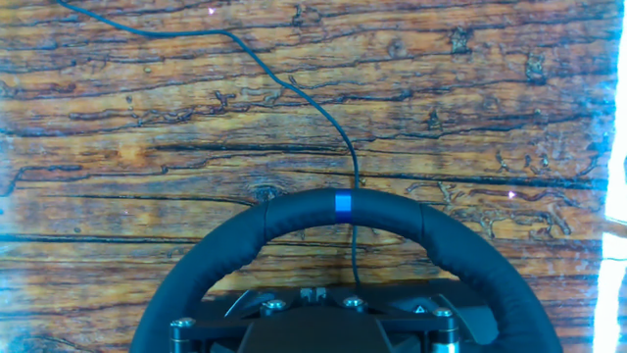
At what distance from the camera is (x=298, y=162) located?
0.44 meters

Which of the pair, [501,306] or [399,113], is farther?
[399,113]

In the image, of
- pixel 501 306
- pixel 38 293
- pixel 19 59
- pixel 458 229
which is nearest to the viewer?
pixel 501 306

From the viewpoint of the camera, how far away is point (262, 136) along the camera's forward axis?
43.7 cm

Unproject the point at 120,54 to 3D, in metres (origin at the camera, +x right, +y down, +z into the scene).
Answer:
(-0.188, -0.123, 0.424)

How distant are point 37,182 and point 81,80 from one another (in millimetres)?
111

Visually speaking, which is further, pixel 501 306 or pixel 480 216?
pixel 480 216

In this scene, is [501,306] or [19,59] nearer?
[501,306]

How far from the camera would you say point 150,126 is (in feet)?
1.42

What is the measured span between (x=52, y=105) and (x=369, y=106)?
30.8cm

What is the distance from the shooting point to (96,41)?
1.385 ft

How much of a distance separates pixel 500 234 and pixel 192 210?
0.31 metres

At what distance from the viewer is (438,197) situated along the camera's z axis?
447mm

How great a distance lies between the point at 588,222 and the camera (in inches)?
17.79

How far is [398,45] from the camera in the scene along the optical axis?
0.42 meters

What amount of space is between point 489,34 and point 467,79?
0.150 ft

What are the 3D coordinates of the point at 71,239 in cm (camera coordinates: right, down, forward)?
(-24.8, 5.7, 44.9)

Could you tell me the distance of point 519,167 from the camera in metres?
0.44

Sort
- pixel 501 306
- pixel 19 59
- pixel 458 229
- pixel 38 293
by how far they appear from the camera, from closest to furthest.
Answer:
pixel 501 306 → pixel 458 229 → pixel 19 59 → pixel 38 293

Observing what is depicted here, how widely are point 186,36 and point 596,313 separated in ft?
1.65

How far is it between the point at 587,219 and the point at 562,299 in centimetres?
8.8

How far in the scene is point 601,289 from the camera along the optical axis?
46.2cm

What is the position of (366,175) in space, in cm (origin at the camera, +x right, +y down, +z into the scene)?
(5.0, -0.8, 44.3)
